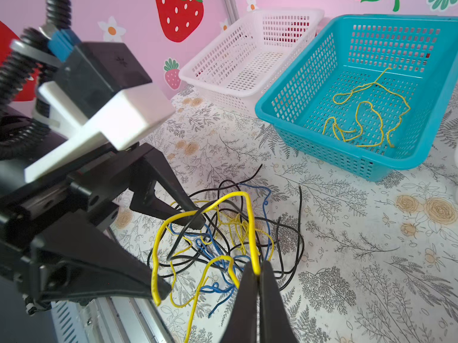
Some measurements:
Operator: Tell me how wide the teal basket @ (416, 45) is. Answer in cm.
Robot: 27
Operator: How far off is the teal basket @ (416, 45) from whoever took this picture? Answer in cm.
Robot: 42
